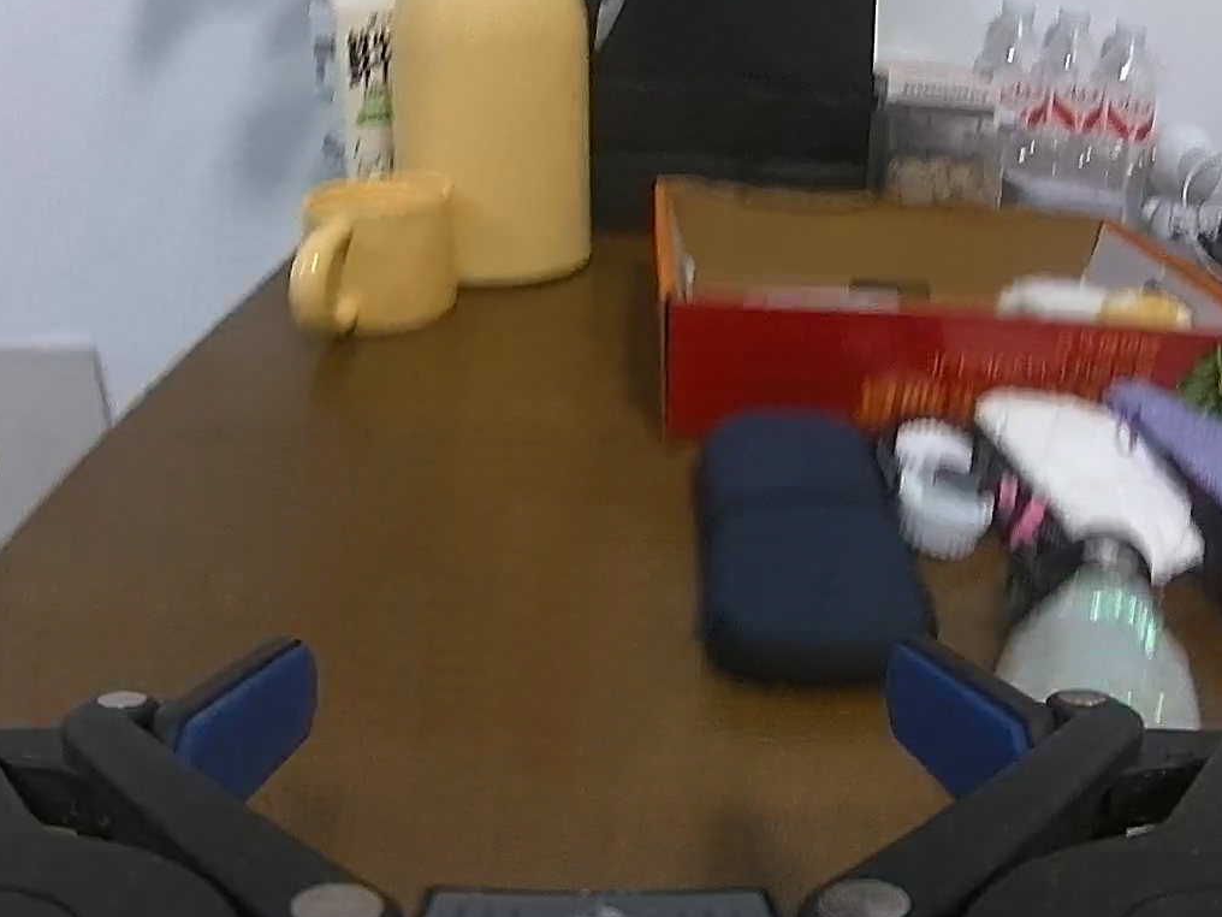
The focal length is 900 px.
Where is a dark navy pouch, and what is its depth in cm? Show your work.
Position in the image: (802, 548)
Endpoints: (698, 552), (910, 545)
Size in the image = sqrt((910 - 698)^2 + (552 - 545)^2) = 212 px
Real size: about 7.3 cm
Depth = focal length * real size / size in the image = 900 * 7.3 / 212 = 31.0 cm
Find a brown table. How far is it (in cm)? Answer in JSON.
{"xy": [429, 487], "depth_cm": 38.1}
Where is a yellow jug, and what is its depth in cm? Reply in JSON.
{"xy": [496, 78], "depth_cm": 54.7}
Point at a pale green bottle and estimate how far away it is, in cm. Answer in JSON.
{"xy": [1103, 638], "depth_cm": 20.3}
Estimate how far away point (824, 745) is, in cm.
25.1
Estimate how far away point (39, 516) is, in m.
0.350
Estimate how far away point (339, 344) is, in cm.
51.9
